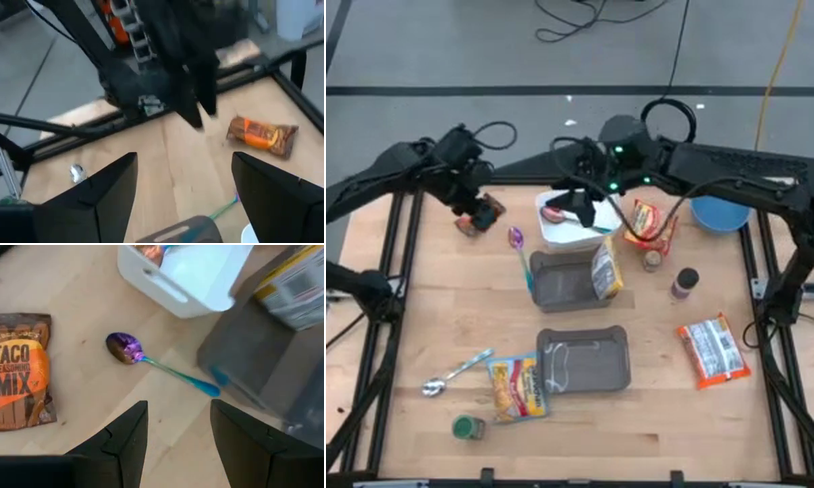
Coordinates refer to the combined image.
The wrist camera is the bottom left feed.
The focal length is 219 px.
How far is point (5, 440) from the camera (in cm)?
23.7
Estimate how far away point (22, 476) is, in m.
0.036
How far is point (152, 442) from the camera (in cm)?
28.6
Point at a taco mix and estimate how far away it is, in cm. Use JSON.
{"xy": [15, 370], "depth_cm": 22.0}
